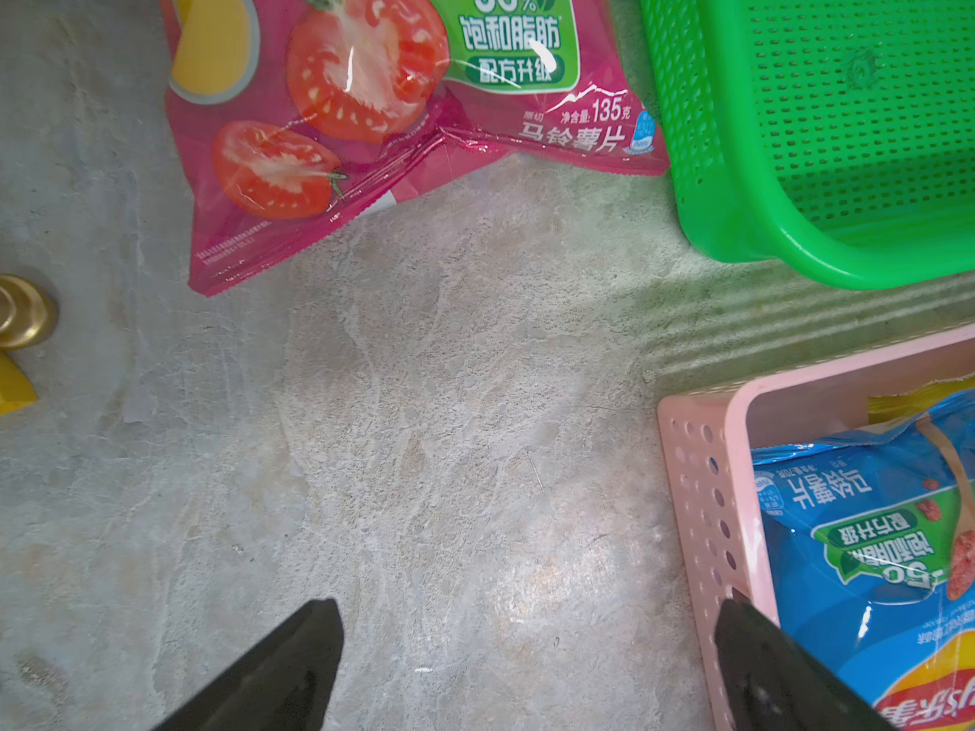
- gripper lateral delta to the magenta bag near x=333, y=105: left by 6.6 cm
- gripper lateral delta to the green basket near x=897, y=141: right by 25.5 cm
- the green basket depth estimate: 28.4 cm
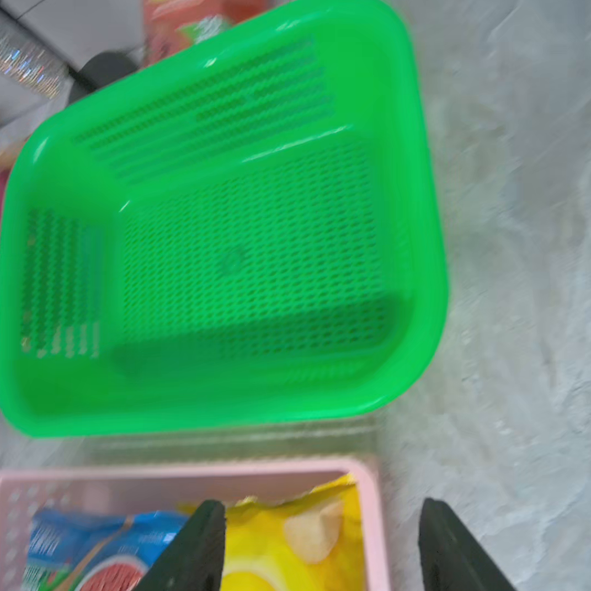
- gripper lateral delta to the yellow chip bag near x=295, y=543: left by 1.9 cm
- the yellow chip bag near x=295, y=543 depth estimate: 25.4 cm
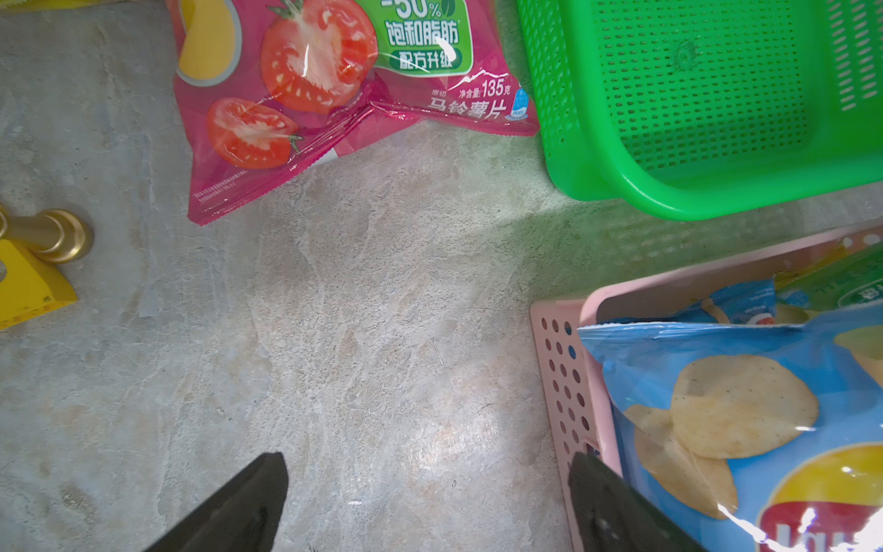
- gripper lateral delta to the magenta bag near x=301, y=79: left by 5.9 cm
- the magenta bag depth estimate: 14.1 cm
